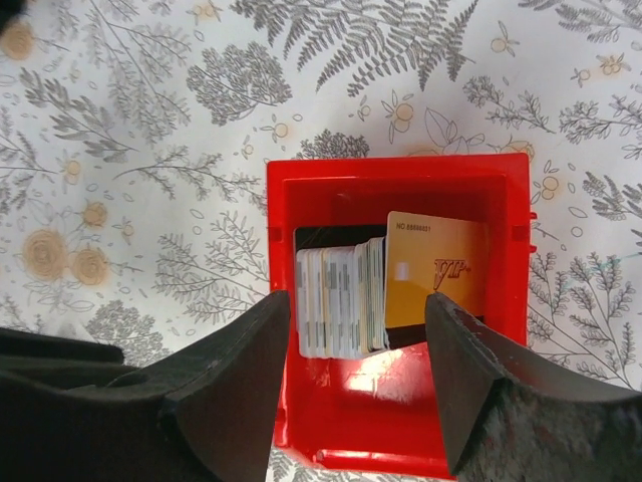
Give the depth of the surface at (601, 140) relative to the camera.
9.3 inches
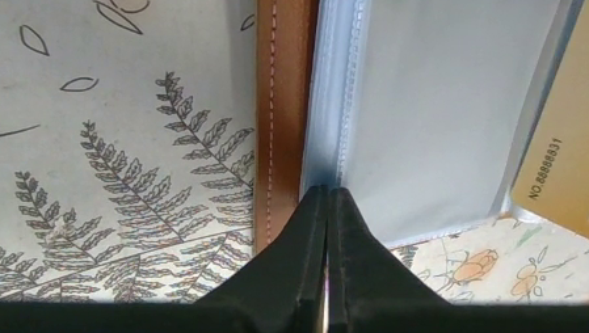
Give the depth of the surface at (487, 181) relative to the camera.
6.4 inches
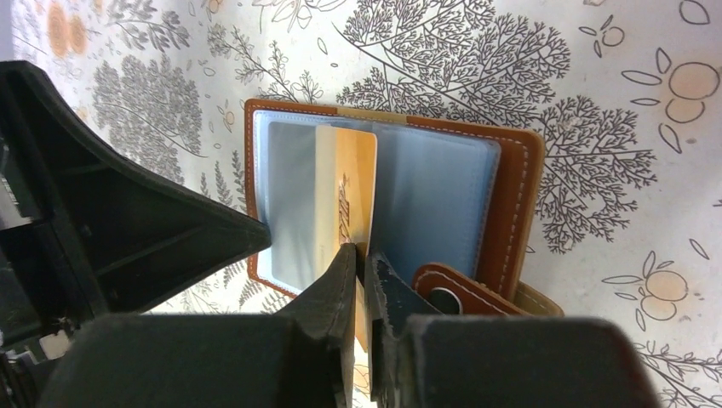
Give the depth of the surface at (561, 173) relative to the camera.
4.8 inches
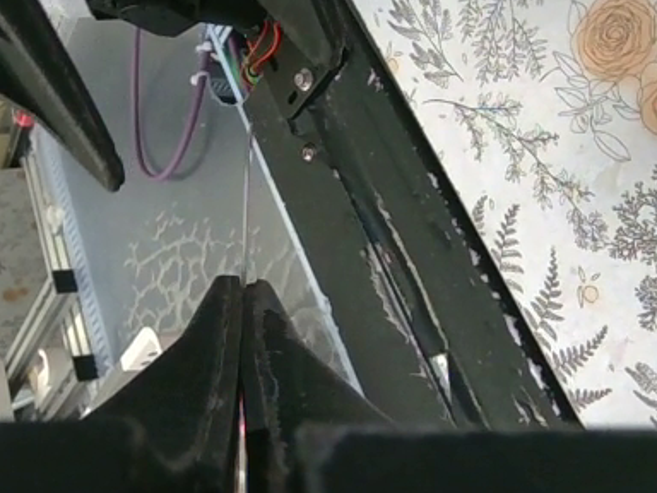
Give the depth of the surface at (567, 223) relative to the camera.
14.3 inches
